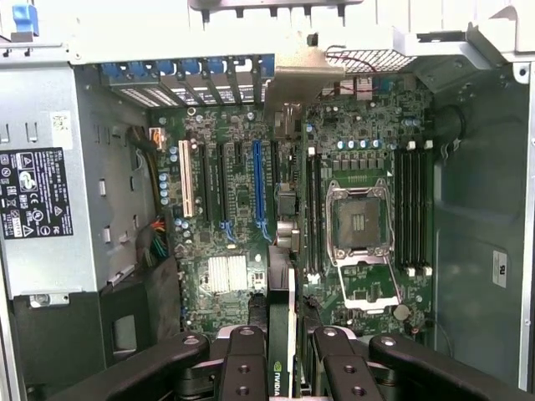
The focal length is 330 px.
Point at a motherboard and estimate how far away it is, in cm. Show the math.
Location: (235, 179)
Opposite edges: (162, 208), (432, 205)
Size in the image = √((432 − 162)² + (208 − 205)²) = 270 px
Physical size ≈ 31.9 cm
Distance from the camera = focal length × physical size / size in the image = 330 × 31.9 / 270 = 39.0 cm
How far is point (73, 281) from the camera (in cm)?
24.2
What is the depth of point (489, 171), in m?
0.293
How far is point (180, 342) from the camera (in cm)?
9.8
